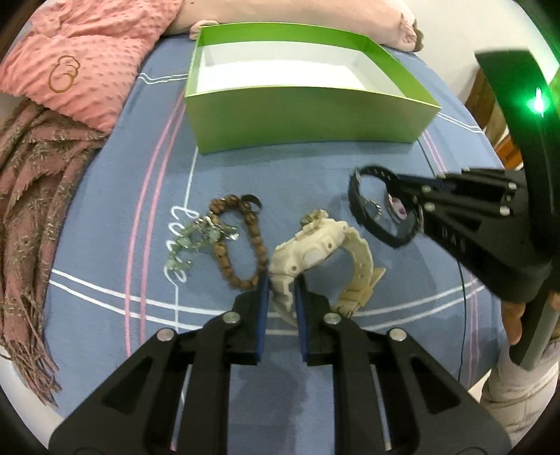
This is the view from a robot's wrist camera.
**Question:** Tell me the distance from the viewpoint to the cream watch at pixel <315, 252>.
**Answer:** 10.7 cm

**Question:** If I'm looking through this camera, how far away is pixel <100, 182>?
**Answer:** 17.0 cm

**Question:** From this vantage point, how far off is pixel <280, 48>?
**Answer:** 25.9 cm

